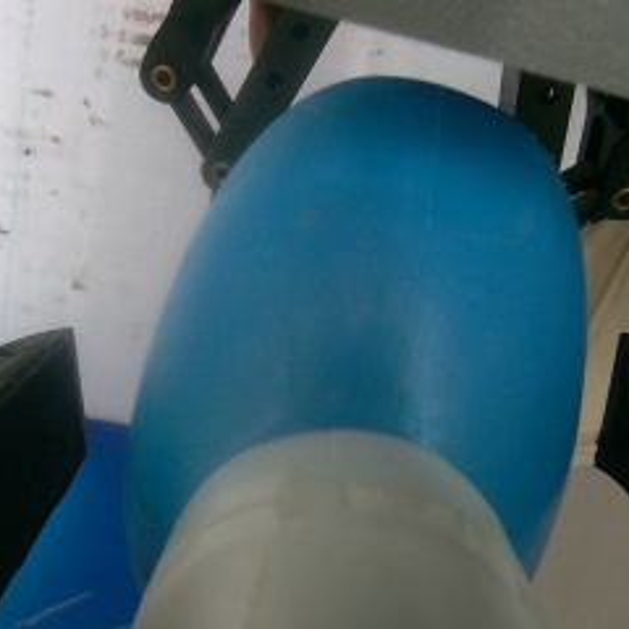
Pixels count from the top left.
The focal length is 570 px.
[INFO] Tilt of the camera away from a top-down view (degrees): 14
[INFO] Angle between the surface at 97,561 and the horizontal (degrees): 90
